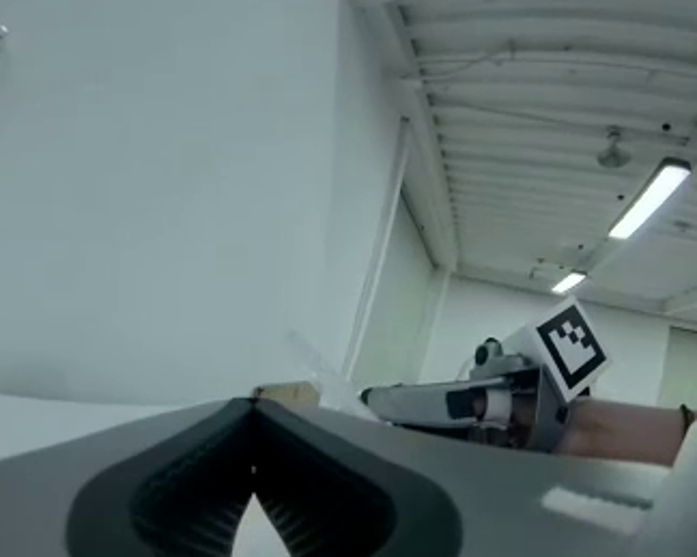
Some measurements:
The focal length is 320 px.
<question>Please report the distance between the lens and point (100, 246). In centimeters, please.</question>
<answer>49.9cm</answer>
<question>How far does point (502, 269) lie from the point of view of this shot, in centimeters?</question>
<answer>564.4cm</answer>
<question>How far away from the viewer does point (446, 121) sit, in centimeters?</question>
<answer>247.1cm</answer>
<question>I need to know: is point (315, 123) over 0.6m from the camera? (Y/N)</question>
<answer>Y</answer>
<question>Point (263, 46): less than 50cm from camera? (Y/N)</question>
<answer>N</answer>
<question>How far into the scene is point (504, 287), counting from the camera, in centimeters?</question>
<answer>579.6cm</answer>
